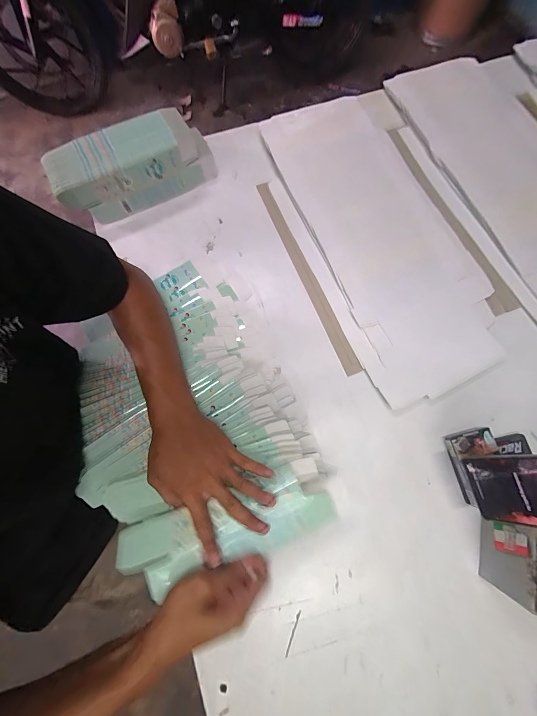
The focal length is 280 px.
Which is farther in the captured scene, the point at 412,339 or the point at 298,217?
the point at 298,217

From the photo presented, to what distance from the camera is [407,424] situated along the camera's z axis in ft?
1.41

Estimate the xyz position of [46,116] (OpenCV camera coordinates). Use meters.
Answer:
(-1.316, -1.427, 1.641)

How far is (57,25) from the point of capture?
1326 millimetres

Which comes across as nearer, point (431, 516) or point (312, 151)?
point (431, 516)

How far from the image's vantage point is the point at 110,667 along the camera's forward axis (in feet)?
0.82

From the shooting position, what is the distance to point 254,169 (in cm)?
56.9

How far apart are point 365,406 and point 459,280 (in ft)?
0.90

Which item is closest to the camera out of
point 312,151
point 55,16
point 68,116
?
point 312,151

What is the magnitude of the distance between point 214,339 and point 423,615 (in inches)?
18.90

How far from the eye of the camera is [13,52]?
52.71 inches

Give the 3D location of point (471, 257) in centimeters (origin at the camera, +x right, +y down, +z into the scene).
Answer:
(36.2, -18.0, 49.6)

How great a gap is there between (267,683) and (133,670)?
0.690 feet

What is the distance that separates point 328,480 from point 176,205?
570 millimetres

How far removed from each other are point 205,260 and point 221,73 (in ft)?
5.50

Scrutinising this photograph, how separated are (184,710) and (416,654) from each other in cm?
86.8

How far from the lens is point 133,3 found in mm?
1246

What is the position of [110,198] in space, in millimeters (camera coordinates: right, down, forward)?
(-280, -283, 493)

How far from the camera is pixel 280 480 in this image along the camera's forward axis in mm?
342

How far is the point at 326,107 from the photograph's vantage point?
1.888 feet

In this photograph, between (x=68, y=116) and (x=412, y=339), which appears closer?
(x=412, y=339)

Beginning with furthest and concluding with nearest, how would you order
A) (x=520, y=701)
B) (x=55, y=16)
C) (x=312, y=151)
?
(x=55, y=16) → (x=312, y=151) → (x=520, y=701)

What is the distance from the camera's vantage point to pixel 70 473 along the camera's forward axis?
40.6 cm
